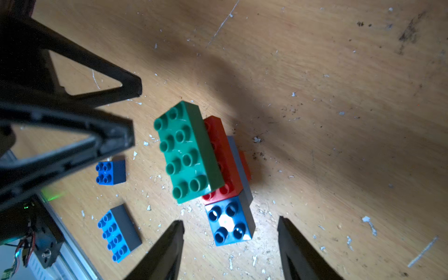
Estimate the green brick at (192,167)'s real width, not how big it looks in the image. Use centimeters. Number only.
Answer: 3.6
how long is the thing, the green brick at (192,167)
Use centimeters. Number only.
Answer: 6.1
Tell me how far into the scene the green brick at (192,167) sits, measured from the camera. Use centimeters. Number only.
Answer: 10.8
